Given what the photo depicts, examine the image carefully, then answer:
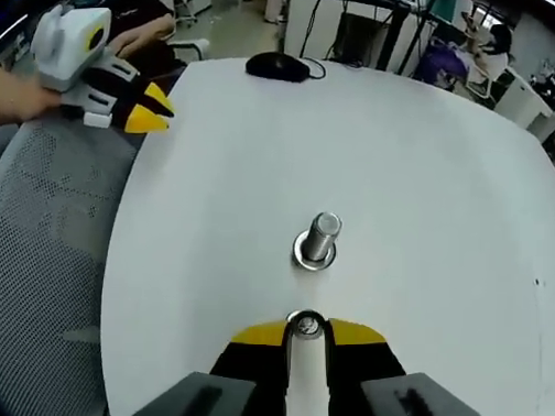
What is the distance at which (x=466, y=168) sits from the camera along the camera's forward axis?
0.913ft

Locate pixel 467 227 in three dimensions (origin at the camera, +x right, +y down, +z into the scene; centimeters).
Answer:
(24.3, 2.2, 22.5)

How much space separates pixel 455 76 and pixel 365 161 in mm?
1998

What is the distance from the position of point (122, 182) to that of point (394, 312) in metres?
0.341

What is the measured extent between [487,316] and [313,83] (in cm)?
43.5

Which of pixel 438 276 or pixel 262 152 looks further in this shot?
pixel 262 152

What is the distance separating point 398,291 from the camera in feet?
0.619

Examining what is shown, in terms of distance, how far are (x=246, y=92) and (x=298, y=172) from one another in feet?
0.585

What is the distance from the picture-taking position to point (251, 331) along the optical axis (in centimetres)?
9.4

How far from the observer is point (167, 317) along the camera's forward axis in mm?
172

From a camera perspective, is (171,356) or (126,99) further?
(126,99)

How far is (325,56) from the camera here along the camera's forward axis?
5.733 ft

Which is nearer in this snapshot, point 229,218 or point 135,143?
point 229,218

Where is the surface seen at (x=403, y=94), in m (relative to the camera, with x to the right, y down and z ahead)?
(0.242, -0.231, 0.370)

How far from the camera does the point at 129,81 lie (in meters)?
0.189

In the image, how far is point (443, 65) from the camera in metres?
1.234

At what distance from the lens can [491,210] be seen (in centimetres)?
24.0

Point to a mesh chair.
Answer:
(36,254)
